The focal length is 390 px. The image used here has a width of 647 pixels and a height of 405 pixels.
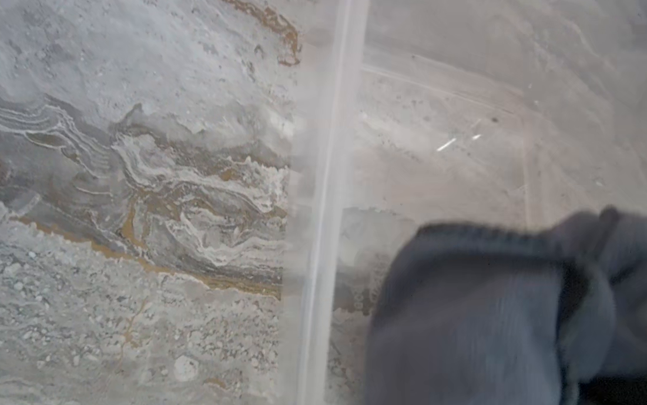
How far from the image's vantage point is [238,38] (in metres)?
0.206

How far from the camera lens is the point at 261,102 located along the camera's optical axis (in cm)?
19.8

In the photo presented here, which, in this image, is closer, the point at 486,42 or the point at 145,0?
the point at 145,0

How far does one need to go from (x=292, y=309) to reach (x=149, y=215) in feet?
0.245

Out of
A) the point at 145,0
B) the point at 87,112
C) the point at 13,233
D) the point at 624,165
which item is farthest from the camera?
the point at 624,165

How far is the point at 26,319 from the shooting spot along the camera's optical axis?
15.3cm

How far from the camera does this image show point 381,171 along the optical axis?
19.9 cm

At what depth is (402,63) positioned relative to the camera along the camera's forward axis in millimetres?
218

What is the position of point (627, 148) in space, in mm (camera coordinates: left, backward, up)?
(-164, -229, 25)

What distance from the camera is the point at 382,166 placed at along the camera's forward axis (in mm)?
200

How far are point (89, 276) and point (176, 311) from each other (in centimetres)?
3.9

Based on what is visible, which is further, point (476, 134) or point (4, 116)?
point (476, 134)

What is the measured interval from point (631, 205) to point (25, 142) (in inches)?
11.77

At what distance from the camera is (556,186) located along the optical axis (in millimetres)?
214

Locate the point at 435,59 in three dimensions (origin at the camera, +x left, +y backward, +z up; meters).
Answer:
(-0.058, -0.223, 0.068)

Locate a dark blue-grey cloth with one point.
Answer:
(473, 342)

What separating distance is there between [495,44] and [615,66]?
0.072m

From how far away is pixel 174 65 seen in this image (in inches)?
7.72
